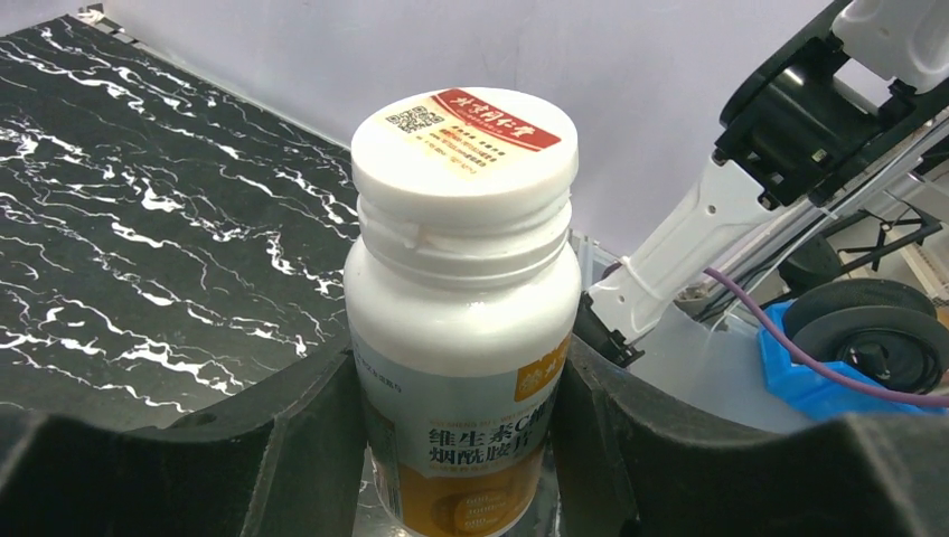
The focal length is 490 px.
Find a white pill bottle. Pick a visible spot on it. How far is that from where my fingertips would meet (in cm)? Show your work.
Where the fingertips would meet: at (458, 330), depth ~ 14.9 cm
White pill bottle: at (462, 273), depth ~ 7.9 cm
Ahead = object depth - fingertip depth = 7.9 - 14.9 = -7.0 cm
Right of the fingertips ~ 0.2 cm
Down from the fingertips ~ -1.8 cm
Distance = sqrt(ahead**2 + right**2 + down**2) = sqrt((-7.0)**2 + 0.2**2 + (-1.8)**2) = 7.2 cm
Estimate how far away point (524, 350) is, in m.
0.087
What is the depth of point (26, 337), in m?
0.393
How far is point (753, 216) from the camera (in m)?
0.335
